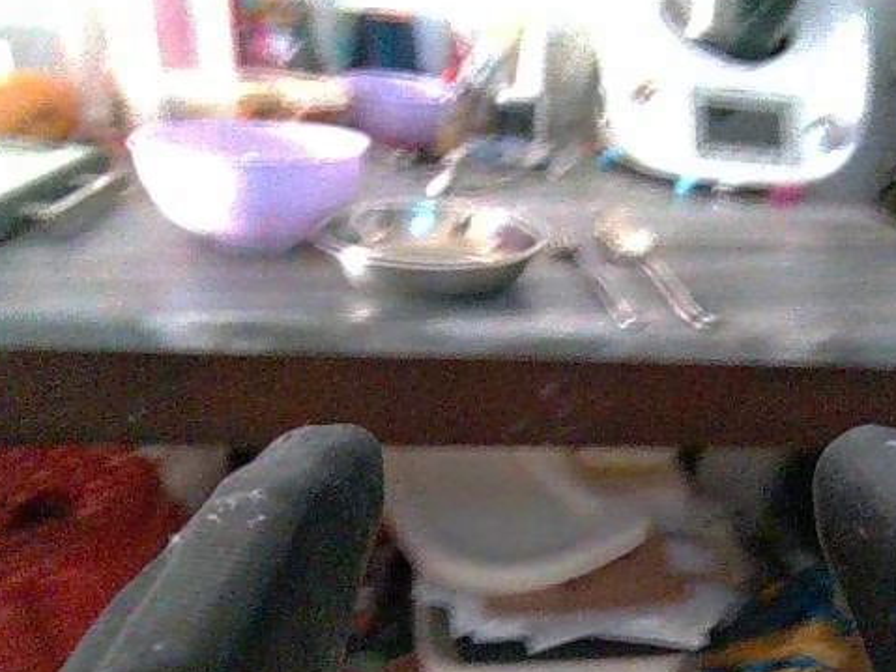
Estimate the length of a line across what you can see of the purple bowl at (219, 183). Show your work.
Actual size ≈ 12.2 cm
Endpoints: (141, 180), (354, 190)
Apparent size = √((354 − 141)² + (190 − 180)²) = 213 px
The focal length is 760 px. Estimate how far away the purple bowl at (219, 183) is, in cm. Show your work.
Depth = focal length × actual size ÷ apparent size = 760 × 12.2 ÷ 213 = 43.5 cm
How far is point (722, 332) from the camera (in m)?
0.434
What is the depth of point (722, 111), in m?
0.779
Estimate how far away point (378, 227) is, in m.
0.483
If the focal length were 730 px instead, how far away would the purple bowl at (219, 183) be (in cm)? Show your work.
Depth = focal length × actual size ÷ apparent size = 730 × 12.2 ÷ 213 = 41.8 cm
